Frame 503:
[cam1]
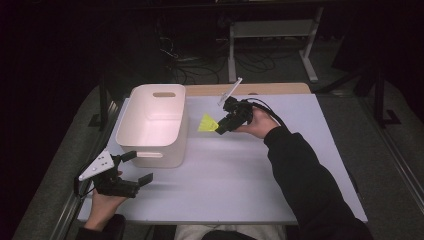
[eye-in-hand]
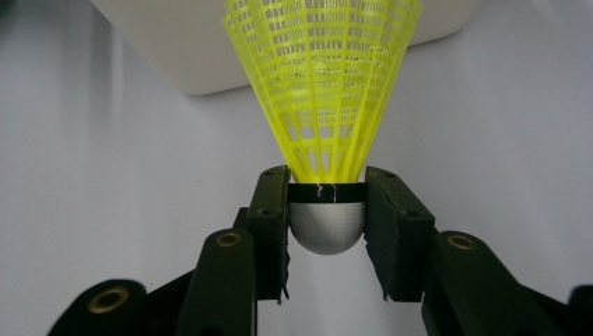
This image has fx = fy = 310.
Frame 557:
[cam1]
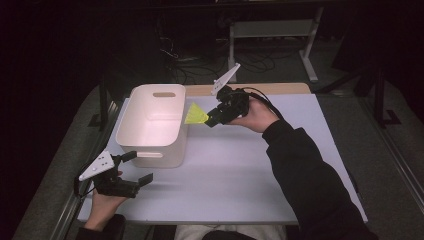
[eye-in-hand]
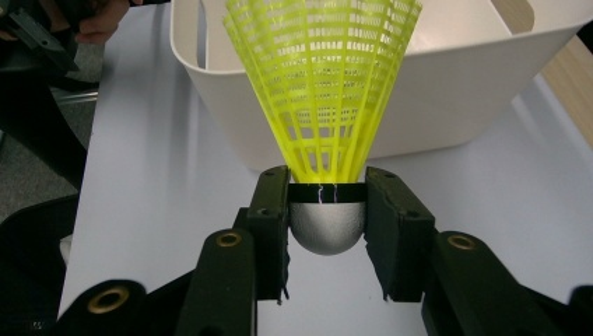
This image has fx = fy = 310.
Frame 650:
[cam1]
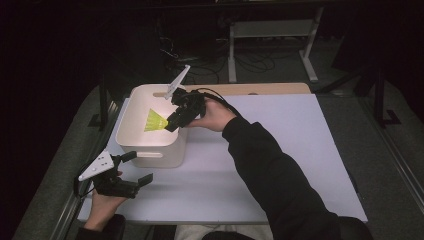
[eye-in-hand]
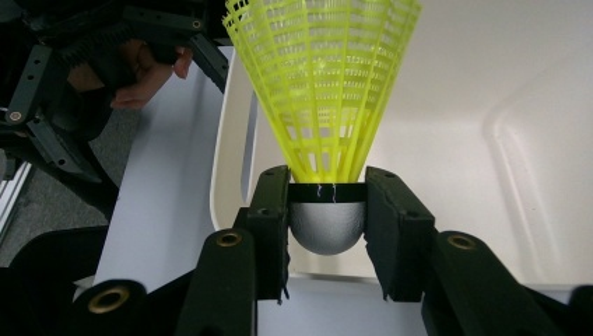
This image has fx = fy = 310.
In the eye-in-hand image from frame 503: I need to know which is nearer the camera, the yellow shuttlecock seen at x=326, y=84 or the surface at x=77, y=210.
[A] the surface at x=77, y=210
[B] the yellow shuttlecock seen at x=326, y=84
[B]
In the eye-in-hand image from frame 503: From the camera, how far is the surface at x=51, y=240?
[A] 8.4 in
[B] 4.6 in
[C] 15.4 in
[A]
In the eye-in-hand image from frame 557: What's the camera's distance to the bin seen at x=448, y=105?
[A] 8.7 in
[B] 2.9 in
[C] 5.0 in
[A]
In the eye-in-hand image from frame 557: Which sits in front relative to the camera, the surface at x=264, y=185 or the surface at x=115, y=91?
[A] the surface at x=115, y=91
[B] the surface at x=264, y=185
[B]
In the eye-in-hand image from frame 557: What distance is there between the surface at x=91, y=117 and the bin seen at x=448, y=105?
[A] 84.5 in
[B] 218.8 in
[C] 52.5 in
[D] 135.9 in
[C]
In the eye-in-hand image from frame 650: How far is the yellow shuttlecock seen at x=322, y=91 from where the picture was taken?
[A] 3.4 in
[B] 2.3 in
[A]
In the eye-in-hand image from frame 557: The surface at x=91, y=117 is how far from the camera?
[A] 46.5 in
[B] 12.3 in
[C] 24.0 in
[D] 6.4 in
[A]
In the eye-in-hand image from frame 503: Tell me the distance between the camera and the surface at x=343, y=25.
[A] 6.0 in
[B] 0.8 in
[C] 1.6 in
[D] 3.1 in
[D]
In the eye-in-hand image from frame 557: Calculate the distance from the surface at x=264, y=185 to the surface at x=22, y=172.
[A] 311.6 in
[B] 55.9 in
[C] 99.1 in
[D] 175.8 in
[B]
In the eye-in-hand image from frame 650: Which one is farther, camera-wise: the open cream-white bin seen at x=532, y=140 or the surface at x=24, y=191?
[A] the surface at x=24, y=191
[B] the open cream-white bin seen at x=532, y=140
[A]
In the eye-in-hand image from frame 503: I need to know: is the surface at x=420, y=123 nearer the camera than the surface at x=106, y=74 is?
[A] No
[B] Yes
[B]
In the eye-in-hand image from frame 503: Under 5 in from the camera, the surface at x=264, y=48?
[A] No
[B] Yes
[B]
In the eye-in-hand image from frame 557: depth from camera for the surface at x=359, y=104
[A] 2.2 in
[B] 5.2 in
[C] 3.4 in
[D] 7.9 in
[C]
